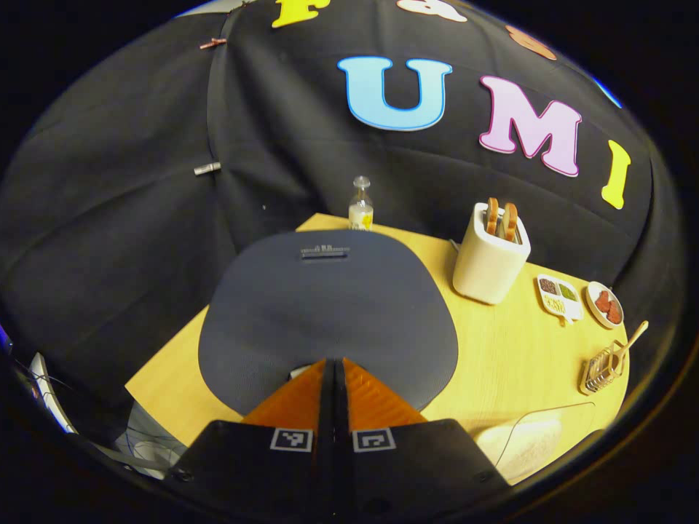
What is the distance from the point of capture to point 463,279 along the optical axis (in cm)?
46.4

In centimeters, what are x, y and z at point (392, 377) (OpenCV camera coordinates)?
(3.3, 9.6, 15.2)

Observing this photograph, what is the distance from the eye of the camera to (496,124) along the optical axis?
1.485 ft

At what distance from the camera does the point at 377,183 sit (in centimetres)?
70.4

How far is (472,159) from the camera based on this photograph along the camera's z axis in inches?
21.93

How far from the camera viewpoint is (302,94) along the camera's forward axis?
55.6 cm

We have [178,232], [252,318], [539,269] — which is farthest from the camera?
[178,232]

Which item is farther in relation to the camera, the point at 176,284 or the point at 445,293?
the point at 176,284

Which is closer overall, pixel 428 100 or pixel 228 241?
pixel 428 100

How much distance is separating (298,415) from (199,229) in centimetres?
88.7

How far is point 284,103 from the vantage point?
1.906 feet

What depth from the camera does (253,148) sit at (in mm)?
706

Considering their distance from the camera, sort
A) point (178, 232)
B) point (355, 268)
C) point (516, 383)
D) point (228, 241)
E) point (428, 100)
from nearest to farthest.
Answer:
point (355, 268)
point (516, 383)
point (428, 100)
point (178, 232)
point (228, 241)

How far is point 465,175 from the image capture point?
59.9 cm

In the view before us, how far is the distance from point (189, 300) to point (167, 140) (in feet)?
2.314

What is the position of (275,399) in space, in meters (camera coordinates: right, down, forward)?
(-0.036, 0.078, 0.095)

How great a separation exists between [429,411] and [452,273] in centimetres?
37.8

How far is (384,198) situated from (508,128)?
49.2 cm

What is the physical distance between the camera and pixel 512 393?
269mm

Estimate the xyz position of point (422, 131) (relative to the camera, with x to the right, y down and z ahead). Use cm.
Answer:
(21.3, -42.4, 55.4)

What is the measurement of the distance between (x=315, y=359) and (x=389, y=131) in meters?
0.680

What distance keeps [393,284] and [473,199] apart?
596mm

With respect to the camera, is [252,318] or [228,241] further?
[228,241]
